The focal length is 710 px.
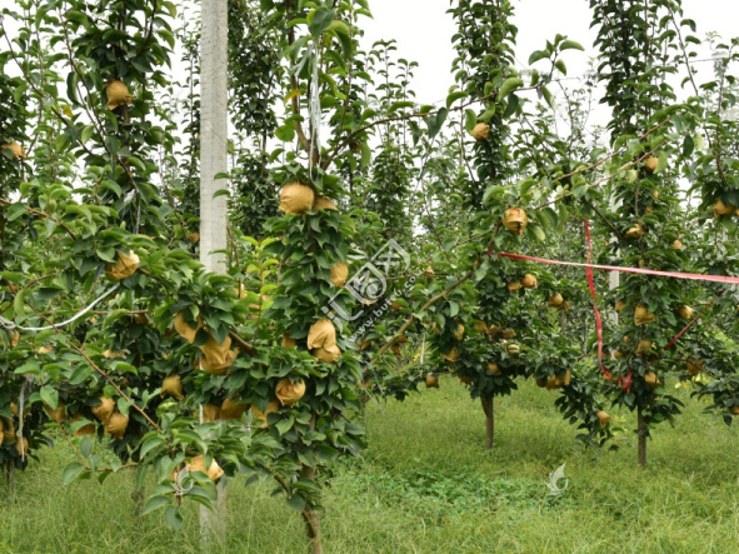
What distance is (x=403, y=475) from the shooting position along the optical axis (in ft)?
16.3

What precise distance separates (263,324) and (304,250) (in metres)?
0.40

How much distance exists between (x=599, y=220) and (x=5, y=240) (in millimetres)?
3897

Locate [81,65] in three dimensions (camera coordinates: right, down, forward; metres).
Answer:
(-1.34, -0.99, 3.34)

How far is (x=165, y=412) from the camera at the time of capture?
2.48 metres

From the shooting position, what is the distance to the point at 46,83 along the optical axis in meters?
3.02

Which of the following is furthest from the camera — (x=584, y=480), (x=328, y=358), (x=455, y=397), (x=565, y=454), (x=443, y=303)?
(x=455, y=397)

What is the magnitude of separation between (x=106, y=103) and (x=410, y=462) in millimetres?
3358

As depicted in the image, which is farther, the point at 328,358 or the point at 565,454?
the point at 565,454

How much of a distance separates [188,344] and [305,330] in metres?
0.49

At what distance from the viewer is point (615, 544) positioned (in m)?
3.57

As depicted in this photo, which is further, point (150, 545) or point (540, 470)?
point (540, 470)

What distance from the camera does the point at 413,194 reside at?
26.8ft

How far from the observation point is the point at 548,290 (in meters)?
5.59

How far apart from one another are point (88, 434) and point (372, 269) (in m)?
1.46

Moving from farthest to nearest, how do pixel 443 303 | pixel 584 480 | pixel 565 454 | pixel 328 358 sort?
pixel 565 454, pixel 584 480, pixel 443 303, pixel 328 358

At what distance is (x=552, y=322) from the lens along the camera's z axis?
6.50 m

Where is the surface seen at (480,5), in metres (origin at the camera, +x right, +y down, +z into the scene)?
(0.86, -2.09, 5.51)

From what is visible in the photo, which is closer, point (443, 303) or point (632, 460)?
point (443, 303)

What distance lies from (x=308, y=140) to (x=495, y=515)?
91.9 inches

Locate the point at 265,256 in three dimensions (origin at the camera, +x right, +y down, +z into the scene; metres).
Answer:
(-0.47, -0.09, 3.20)

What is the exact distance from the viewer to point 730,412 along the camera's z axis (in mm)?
4848

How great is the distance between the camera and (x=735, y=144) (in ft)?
26.8
